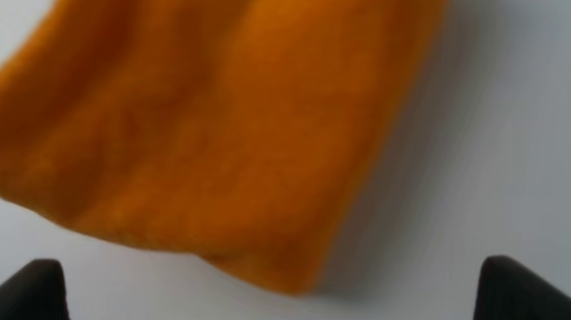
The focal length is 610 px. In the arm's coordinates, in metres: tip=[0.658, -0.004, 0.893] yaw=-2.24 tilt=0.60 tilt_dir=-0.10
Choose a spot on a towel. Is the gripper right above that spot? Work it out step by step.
Towel: at (199, 102)
Spot straight below the gripper: (386, 222)
Offset right in the image ≈ -0.076 m
Offset up in the image ≈ 0.056 m
Image right, in the arm's axes = (cos(yaw), sin(yaw)) = (cos(-2.24), sin(-2.24)) = (-0.620, -0.784)
Image up, in the arm's axes = (-sin(yaw), cos(yaw)) = (0.784, -0.620)
Move = offset right · image right + offset up · image up = -0.076 · (-0.620, -0.784) + 0.056 · (0.784, -0.620) = (0.091, 0.025) m
New position = tip + move = (0.658, -0.004) + (0.091, 0.025) = (0.749, 0.021) m
Length of the move = √(0.091² + 0.025²) = 0.094 m
Lined up (within 0.02 m)? 0.094 ≥ 0.02, so no
